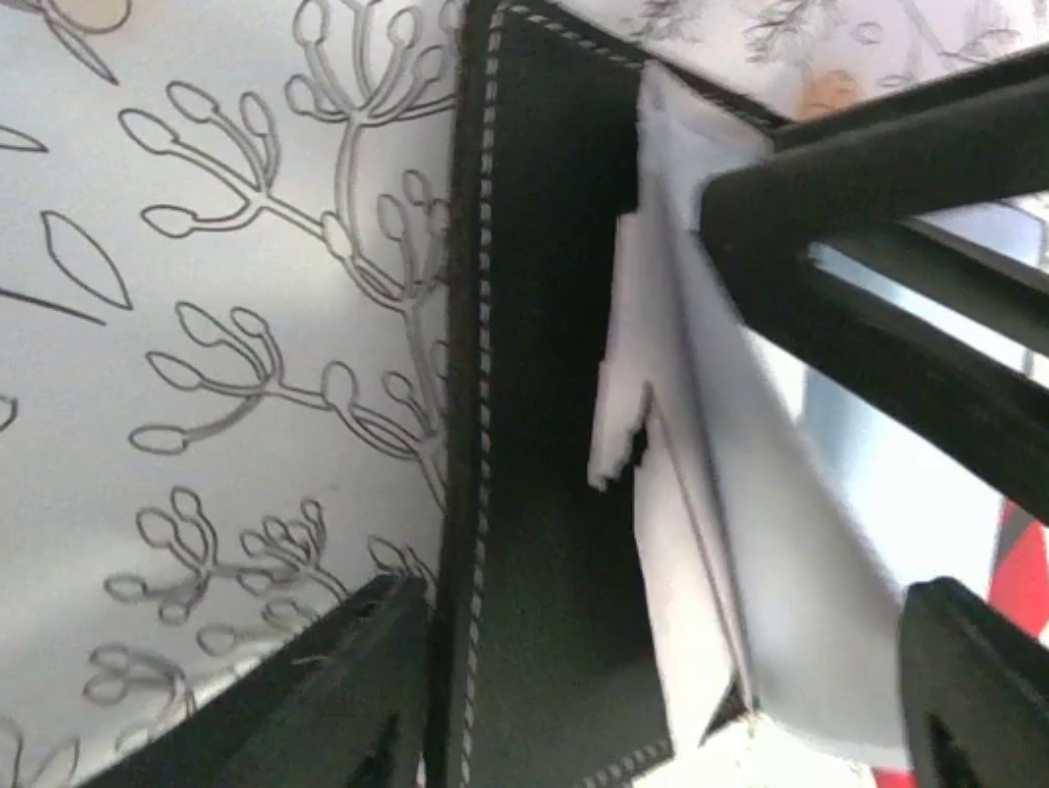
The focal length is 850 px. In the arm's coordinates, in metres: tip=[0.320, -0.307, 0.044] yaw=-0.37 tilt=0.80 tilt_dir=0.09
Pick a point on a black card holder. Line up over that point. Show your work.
Black card holder: pixel (549, 720)
Going straight down, the gripper lands at: (541, 559)
Gap right in the picture ≈ 0.000 m
Gap up in the picture ≈ -0.023 m
Picture right, in the arm's axes = (cos(yaw), sin(yaw)) = (cos(-0.37), sin(-0.37)) = (0.932, -0.362)
Picture up, in the arm's axes = (-sin(yaw), cos(yaw)) = (0.362, 0.932)
Move = gap right × picture right + gap up × picture up = 0.000 × (0.932, -0.362) + (-0.023) × (0.362, 0.932) = (-0.008, -0.021) m
Goal = tip + move = (0.320, -0.307) + (-0.008, -0.021) = (0.312, -0.328) m
Distance to move = √((-0.008)² + (-0.021)²) = 0.022 m
Lined up before the move (within 0.02 m)? 0.022 ≥ 0.02, so no
